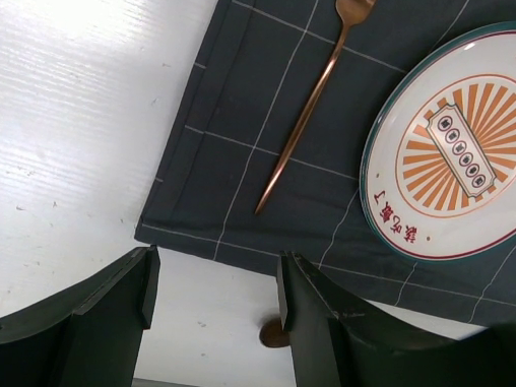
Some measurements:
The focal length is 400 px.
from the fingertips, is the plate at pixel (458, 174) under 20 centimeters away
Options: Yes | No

No

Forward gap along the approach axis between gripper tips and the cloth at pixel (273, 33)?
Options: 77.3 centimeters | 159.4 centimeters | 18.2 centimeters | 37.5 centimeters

18.2 centimeters

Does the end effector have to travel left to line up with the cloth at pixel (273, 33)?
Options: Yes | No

No

